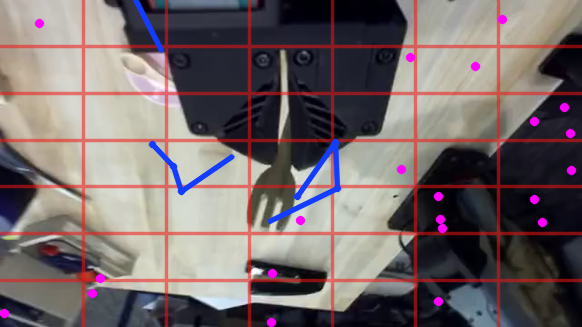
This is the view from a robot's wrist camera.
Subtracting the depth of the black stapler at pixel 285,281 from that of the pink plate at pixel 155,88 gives -32cm.
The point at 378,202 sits 56cm from the camera.
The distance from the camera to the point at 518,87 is 39cm.
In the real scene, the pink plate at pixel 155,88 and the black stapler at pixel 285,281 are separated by 48cm, point to point.
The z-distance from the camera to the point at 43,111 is 42cm.
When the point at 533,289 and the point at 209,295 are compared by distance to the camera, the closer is the point at 209,295.
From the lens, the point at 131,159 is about 49cm away.
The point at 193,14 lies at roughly 10cm from the camera.
